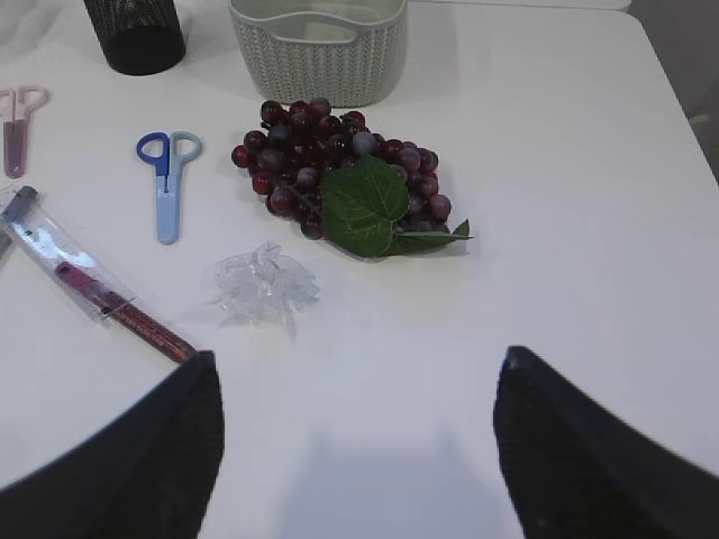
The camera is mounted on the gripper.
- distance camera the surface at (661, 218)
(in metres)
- 0.441 m
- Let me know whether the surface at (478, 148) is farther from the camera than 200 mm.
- Yes
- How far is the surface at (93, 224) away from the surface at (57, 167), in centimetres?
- 7.8 cm
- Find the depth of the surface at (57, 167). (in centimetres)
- 46.6 cm
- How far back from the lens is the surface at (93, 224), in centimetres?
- 42.8 cm
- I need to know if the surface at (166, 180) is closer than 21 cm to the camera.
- No
